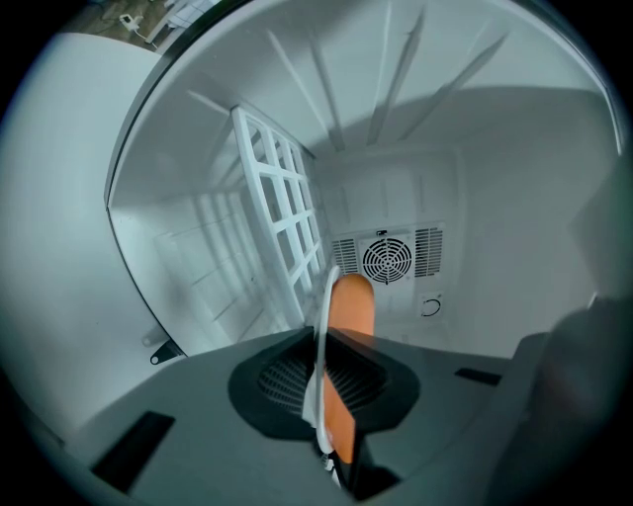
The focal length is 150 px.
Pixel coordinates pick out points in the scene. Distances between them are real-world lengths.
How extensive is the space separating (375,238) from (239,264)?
23.7 centimetres

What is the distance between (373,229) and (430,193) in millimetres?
104

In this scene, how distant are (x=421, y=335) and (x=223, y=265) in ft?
1.311

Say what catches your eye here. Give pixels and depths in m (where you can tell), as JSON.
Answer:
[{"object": "food", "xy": [353, 306], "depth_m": 0.129}, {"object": "white wire shelf", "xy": [281, 217]}, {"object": "round fan vent", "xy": [387, 260], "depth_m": 0.232}]

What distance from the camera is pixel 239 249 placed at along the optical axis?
25.4cm

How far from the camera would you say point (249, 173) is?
6.3 cm

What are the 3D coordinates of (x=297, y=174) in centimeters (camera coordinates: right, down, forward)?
(-1.8, -6.8, 11.9)

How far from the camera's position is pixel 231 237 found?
23.9 centimetres

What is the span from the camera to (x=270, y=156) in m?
0.082

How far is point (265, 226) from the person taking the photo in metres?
0.071

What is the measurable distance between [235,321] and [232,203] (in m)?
0.208

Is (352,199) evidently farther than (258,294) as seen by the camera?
No

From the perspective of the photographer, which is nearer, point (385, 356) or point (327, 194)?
point (385, 356)

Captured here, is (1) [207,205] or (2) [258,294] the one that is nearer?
(1) [207,205]

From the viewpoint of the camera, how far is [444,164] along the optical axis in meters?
0.158

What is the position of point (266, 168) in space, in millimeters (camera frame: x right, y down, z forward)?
(-28, -47, 73)

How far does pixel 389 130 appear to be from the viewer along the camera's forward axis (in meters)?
0.119

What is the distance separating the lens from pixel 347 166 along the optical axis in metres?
0.193
